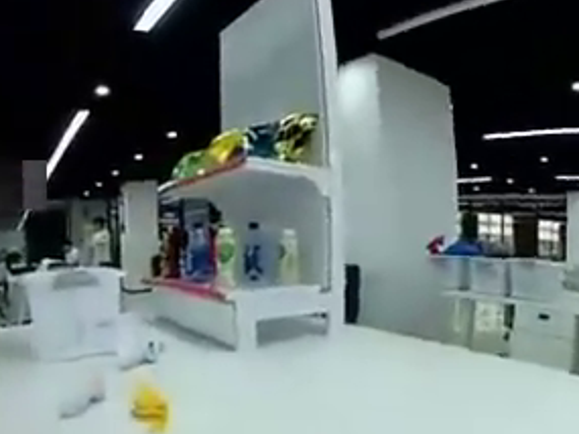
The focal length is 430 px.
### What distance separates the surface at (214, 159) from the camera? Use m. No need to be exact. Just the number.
1.5

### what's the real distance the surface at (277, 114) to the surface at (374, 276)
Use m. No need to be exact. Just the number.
1.8

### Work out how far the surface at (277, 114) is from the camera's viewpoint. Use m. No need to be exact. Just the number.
1.6

